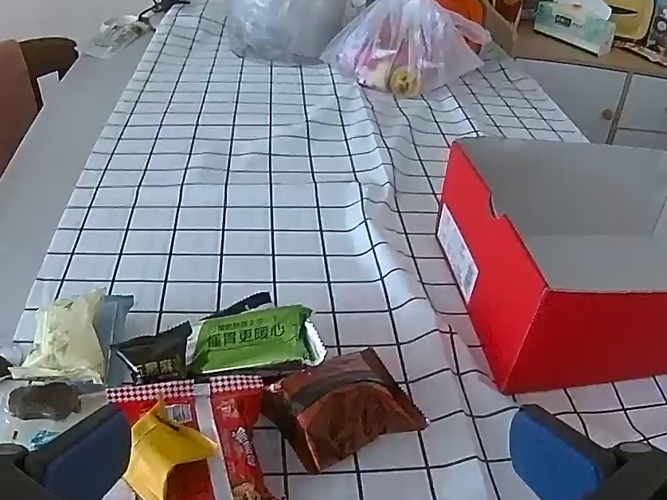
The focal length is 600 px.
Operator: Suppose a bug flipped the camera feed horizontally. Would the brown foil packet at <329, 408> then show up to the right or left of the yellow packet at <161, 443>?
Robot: left
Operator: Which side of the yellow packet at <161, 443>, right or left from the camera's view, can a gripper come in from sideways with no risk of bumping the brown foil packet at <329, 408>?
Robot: left
